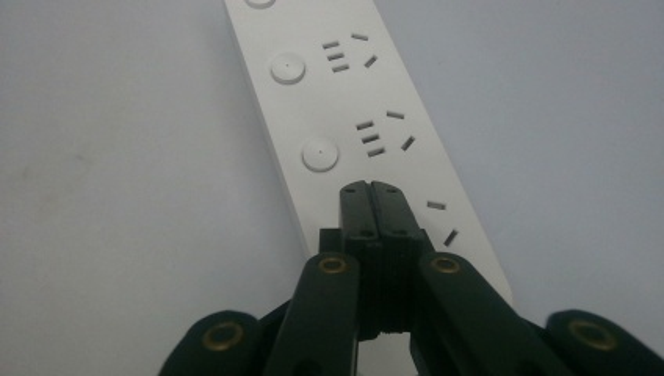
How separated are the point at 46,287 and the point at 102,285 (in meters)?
0.02

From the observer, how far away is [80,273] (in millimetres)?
145

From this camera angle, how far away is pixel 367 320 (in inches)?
3.08

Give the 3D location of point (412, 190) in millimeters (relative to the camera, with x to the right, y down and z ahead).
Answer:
(32, 1, 133)

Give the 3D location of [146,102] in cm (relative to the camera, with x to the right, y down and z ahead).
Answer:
(-9.2, -4.3, 16.8)

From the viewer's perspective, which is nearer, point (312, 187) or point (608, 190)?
point (312, 187)

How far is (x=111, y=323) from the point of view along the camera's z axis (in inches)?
5.53

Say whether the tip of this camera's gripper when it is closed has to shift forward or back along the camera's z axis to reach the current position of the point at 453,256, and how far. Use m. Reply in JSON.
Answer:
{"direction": "back", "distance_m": 0.036}

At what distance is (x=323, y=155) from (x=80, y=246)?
0.374 ft

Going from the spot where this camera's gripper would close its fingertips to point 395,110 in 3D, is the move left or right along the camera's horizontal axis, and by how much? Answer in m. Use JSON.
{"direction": "right", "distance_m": 0.018}

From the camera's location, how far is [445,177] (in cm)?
13.5

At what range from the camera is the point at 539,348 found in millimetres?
51

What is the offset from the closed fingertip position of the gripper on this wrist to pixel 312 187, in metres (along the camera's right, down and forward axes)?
(-0.016, -0.009, 0.018)

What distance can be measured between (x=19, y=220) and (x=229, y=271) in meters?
0.10

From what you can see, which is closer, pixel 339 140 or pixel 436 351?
pixel 436 351

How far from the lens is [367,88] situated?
5.68 inches

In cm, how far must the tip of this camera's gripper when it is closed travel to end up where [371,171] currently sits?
2.7

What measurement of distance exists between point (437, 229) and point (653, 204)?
0.14 meters

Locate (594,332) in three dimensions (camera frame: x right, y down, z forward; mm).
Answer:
(44, 24, 56)

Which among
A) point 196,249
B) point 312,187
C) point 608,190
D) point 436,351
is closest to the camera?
point 436,351

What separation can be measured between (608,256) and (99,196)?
24.5 centimetres

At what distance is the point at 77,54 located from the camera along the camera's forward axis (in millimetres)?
172

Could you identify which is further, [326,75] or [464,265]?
[326,75]

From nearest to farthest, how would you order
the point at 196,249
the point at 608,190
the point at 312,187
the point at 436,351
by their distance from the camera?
1. the point at 436,351
2. the point at 312,187
3. the point at 196,249
4. the point at 608,190

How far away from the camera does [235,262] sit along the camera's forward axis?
0.15 metres

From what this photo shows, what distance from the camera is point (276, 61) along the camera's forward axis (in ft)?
0.47

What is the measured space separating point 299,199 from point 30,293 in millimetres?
121
